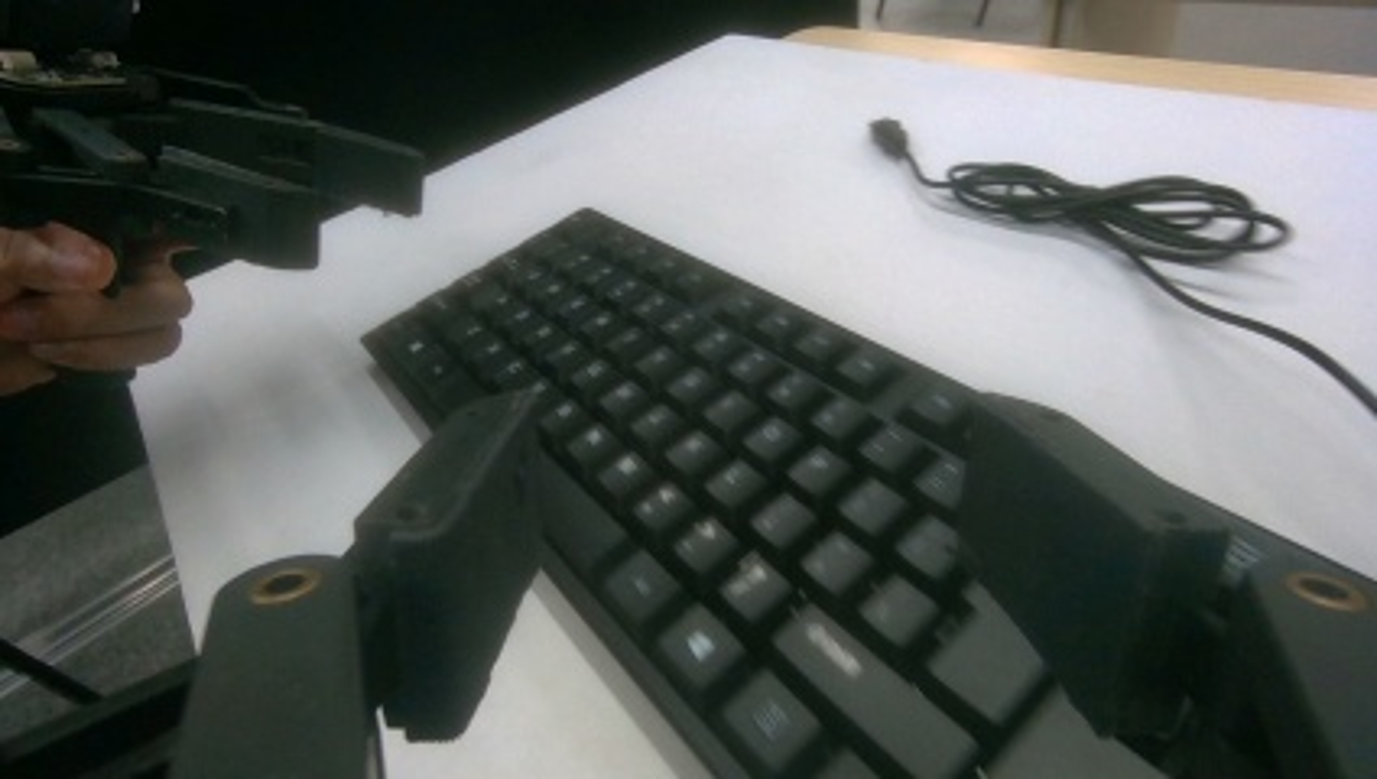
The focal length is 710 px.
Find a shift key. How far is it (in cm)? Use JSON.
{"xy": [914, 738], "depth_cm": 14.2}
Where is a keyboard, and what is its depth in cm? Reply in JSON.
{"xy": [751, 439], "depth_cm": 21.1}
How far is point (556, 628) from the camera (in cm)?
20.1
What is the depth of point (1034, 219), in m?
0.30
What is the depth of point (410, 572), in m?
0.07
